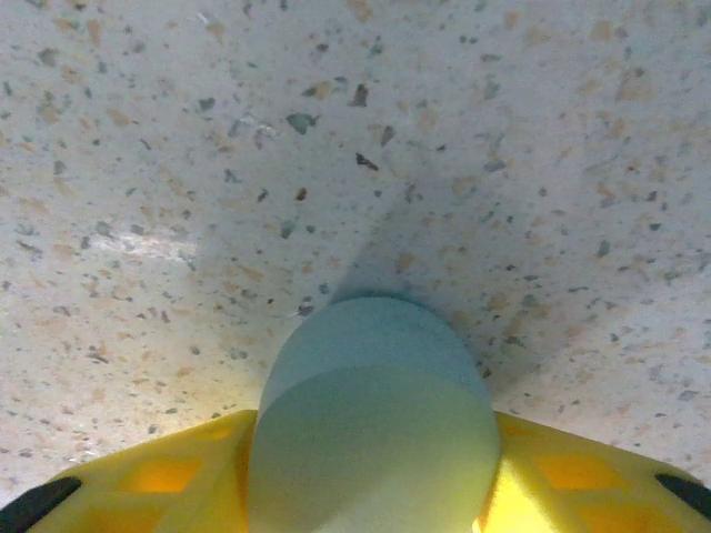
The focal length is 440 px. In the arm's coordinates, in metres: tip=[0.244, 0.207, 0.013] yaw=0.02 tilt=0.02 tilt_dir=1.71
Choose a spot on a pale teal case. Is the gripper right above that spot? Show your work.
Pale teal case: at (372, 412)
Going straight down, the gripper lands at: (363, 432)
Offset right in the image ≈ 0.001 m
Offset up in the image ≈ 0.023 m
Image right, in the arm's axes = (cos(yaw), sin(yaw)) = (cos(0.02), sin(0.02)) = (1.000, 0.020)
Image up, in the arm's axes = (-sin(yaw), cos(yaw)) = (-0.020, 1.000)
Move = offset right · image right + offset up · image up = 0.001 · (1.000, 0.020) + 0.023 · (-0.020, 1.000) = (0.001, 0.023) m
New position = tip + move = (0.244, 0.207) + (0.001, 0.023) = (0.245, 0.230) m
Length of the move = √(0.001² + 0.023²) = 0.023 m
Lined up (within 0.02 m)? 0.023 ≥ 0.02, so no
